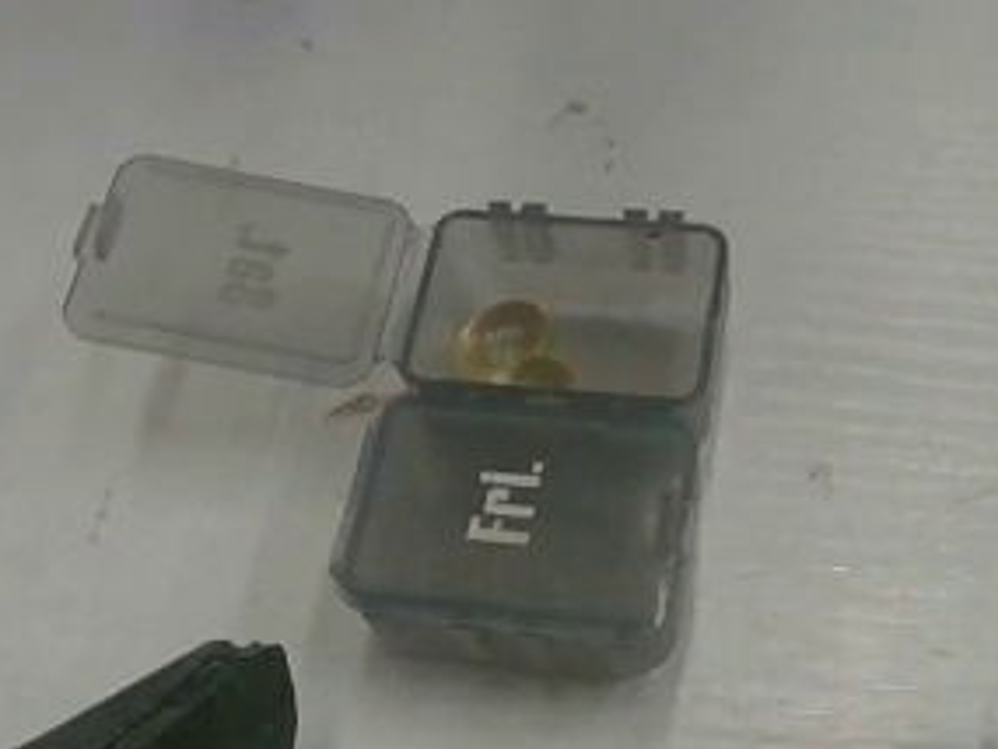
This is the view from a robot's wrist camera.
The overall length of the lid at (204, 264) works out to 0.04 m.
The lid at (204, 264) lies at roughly 0.17 m from the camera.
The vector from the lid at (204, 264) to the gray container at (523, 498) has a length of 0.05 m.
